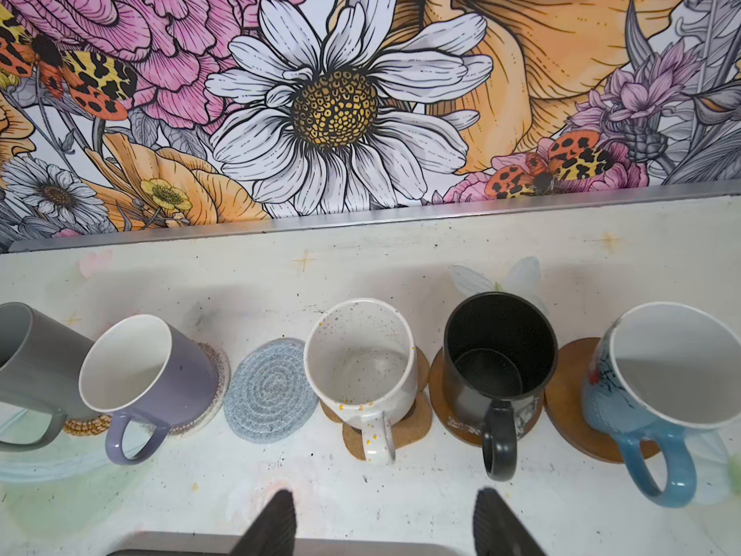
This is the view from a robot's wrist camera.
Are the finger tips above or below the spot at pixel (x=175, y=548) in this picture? above
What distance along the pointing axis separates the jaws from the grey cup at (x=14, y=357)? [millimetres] 188
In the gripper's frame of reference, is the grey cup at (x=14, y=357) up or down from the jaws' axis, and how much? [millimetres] down by 76
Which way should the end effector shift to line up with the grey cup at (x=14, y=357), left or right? left
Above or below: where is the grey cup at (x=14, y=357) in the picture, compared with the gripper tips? above
